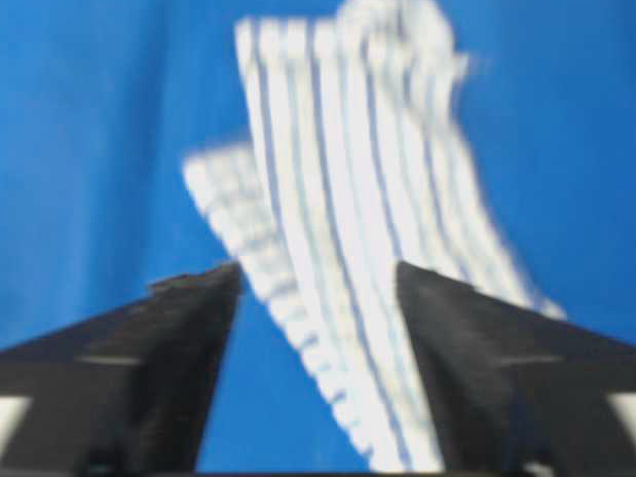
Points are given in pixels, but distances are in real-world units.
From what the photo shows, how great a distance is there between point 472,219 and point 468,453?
21.8 centimetres

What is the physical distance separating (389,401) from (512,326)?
0.645ft

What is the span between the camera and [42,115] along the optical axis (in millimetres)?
355

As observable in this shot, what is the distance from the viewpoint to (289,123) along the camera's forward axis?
1.155 ft

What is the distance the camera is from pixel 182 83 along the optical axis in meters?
0.36

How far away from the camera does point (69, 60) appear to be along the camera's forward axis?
0.37 metres

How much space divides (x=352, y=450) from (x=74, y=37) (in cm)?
27.2

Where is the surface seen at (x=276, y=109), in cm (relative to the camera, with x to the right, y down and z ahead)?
(-2.2, -6.9, 35.6)

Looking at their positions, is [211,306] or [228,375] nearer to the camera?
[211,306]

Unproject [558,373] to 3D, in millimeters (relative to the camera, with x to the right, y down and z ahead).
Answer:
(30, 17, 84)

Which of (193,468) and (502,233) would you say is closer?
(193,468)

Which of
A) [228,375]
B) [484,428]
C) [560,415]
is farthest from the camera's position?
[228,375]

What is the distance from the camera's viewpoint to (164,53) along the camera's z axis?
37.4 cm

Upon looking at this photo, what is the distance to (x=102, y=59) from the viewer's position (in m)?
0.37

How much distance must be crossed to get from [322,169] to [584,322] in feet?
0.47

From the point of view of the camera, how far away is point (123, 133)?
0.35m

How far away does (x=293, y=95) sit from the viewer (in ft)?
1.18

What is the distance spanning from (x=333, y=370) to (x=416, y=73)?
0.556 feet

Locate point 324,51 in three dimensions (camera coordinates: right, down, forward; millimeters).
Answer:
(3, -104, 373)

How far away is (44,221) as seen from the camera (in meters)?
0.33

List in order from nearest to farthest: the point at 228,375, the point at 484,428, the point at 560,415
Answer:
the point at 560,415, the point at 484,428, the point at 228,375

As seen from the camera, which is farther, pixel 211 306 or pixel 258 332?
pixel 258 332

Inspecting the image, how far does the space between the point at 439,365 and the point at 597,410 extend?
5.1cm
